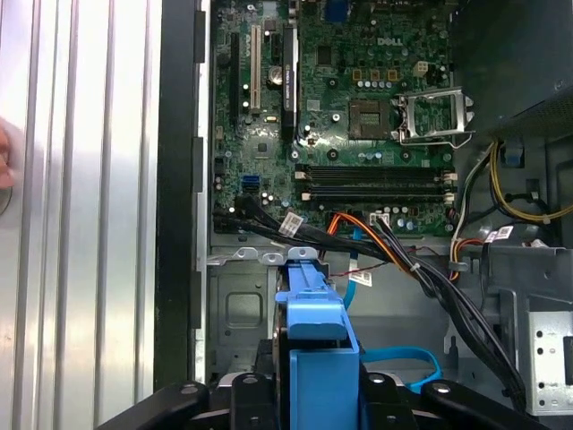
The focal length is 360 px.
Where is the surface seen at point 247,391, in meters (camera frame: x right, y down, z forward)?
(-0.011, 0.052, 0.106)

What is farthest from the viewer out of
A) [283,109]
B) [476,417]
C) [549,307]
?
[283,109]

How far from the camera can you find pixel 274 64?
36.0cm

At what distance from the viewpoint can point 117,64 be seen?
378 millimetres

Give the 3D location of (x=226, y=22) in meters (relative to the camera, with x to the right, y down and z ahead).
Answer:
(-0.059, -0.203, 0.364)

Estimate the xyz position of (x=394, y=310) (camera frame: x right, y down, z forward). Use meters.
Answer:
(0.115, 0.096, 0.371)

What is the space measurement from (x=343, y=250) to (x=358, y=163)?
0.106m

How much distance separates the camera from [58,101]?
14.70 inches

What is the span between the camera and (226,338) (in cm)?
35.8

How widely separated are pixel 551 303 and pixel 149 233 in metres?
0.346

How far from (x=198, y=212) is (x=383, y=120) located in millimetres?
239

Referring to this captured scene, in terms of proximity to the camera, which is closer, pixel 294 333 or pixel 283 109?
pixel 294 333

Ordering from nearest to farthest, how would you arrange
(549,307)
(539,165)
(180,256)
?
1. (180,256)
2. (549,307)
3. (539,165)

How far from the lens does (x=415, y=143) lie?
355 millimetres

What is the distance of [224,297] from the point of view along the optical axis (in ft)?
1.184

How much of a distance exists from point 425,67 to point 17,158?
433 millimetres

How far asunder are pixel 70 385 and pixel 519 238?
466 millimetres

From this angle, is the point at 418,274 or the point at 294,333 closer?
the point at 294,333

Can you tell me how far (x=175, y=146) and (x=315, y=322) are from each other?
13.0cm

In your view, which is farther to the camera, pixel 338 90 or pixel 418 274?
pixel 338 90

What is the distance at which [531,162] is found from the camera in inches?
14.80

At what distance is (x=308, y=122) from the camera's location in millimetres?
361

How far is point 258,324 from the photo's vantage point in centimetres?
36.1
